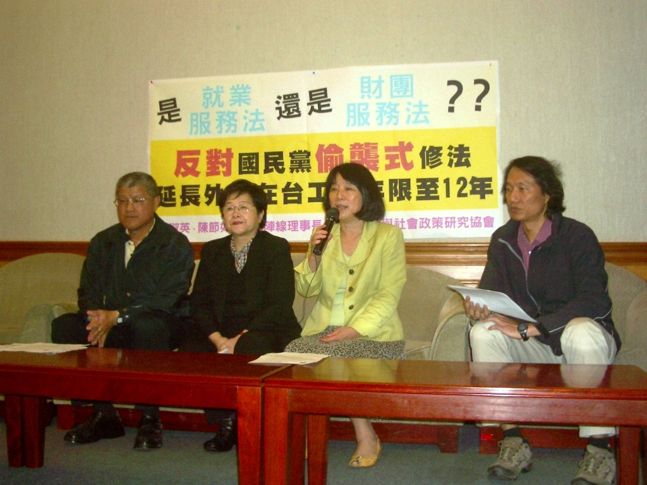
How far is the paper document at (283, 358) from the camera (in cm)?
262.2
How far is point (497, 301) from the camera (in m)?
2.795
